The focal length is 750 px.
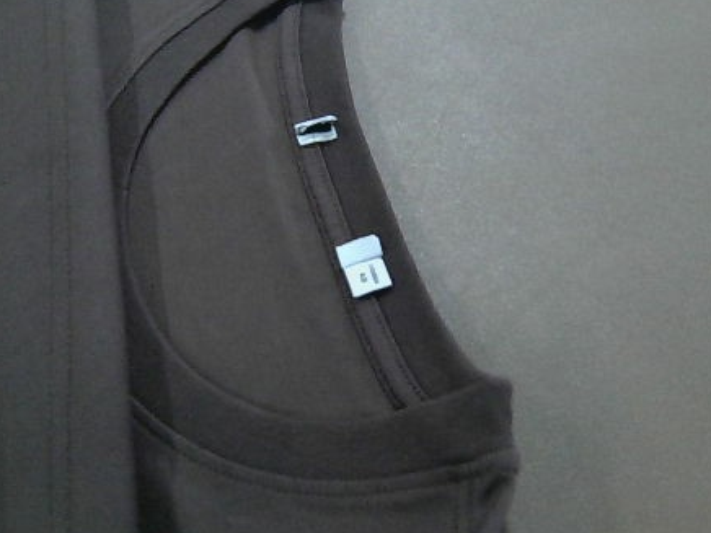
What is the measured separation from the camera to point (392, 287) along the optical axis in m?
0.22

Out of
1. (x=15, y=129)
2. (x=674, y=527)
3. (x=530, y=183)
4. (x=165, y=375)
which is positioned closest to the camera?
(x=674, y=527)

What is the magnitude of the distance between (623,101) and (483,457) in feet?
0.44

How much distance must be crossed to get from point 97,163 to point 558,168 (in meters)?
0.15

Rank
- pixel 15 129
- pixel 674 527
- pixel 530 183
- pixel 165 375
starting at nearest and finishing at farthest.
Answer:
1. pixel 674 527
2. pixel 165 375
3. pixel 530 183
4. pixel 15 129

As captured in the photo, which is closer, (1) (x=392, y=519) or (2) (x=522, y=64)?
(1) (x=392, y=519)

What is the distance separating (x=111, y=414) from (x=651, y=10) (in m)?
0.23

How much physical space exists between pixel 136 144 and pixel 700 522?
205mm

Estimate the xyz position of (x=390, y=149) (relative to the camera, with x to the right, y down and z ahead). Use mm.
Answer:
(12, -38, 251)

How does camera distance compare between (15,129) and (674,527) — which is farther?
(15,129)

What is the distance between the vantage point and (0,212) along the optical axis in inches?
9.67

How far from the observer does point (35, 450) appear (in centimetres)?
20.3

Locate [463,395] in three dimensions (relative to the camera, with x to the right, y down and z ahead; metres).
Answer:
(0.030, 0.035, 0.204)

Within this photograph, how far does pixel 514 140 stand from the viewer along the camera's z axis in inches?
9.84

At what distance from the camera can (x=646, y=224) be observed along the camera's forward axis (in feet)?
0.76

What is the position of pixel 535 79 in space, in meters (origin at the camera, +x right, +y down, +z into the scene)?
(0.062, -0.064, 0.263)

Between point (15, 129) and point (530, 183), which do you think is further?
point (15, 129)

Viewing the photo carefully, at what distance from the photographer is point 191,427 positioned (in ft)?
0.68

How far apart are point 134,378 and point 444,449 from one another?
9.0 cm

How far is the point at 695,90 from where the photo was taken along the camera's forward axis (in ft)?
0.84

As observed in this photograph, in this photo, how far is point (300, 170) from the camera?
0.25 m

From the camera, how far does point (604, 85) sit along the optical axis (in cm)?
25.9

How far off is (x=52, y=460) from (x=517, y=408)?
12.7 cm
